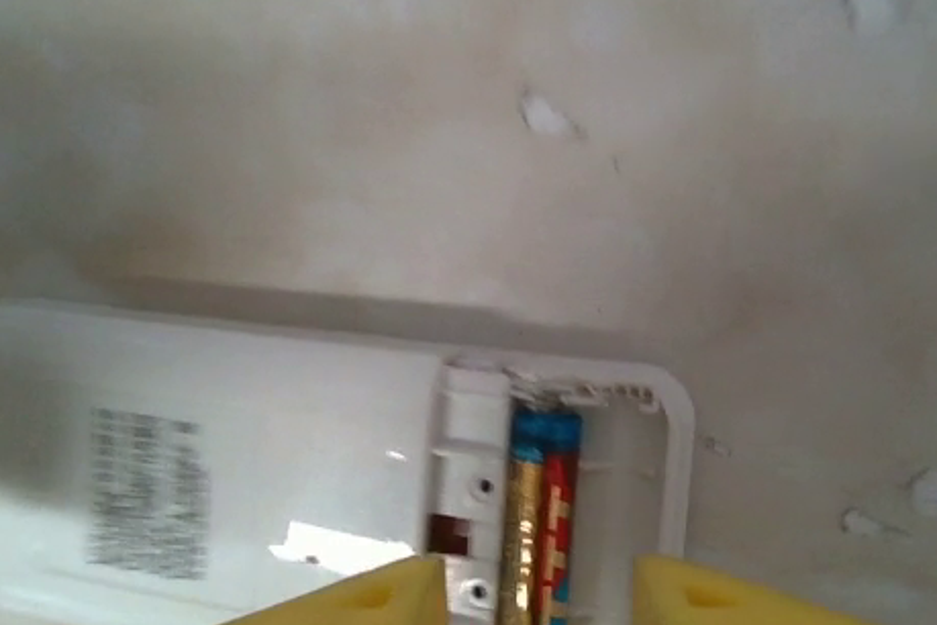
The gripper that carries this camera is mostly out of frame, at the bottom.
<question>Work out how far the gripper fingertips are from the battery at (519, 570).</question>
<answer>2.2 centimetres</answer>
